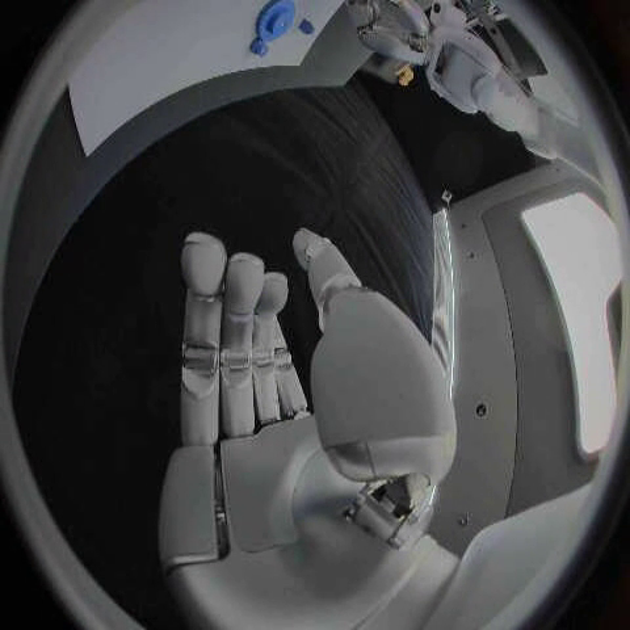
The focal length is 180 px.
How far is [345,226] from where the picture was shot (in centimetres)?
98.3

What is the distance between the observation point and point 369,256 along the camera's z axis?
109.6 centimetres

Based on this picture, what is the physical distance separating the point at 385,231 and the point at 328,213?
2.013ft

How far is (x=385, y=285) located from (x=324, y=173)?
71.6 cm

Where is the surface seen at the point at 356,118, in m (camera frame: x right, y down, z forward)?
(0.451, -1.515, 1.282)

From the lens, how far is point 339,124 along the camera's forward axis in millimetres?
1095

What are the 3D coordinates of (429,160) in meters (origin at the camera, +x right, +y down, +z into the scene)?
(1.860, -1.907, 1.977)

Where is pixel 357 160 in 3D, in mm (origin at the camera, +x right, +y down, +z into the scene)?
(375, -963, 1162)

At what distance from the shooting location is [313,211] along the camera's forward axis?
836 mm

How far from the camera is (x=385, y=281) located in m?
1.184

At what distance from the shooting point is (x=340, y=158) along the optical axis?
3.403ft

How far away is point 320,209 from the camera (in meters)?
0.872

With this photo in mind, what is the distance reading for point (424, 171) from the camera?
2136mm

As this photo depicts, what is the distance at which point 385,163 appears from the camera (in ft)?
4.856
